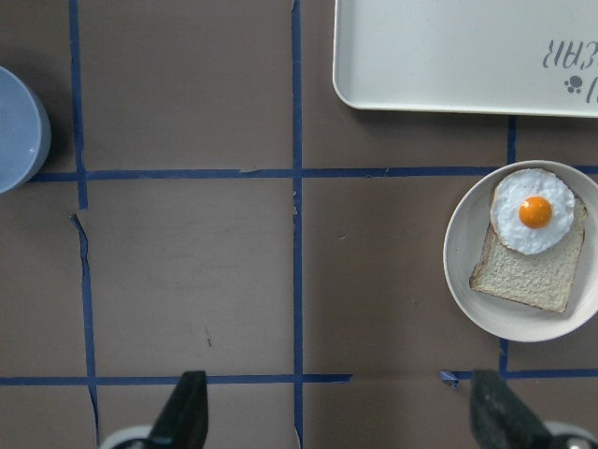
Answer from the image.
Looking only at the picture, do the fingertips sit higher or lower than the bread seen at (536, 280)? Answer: Lower.
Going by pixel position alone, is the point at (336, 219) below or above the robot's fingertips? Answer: Above.
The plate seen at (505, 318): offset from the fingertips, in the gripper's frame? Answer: Right 215 mm, down 83 mm, forward 321 mm.
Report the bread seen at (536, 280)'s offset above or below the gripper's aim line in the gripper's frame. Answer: Down 38 mm.
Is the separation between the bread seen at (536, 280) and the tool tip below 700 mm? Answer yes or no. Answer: Yes.
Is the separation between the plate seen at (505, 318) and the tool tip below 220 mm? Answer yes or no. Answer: No.
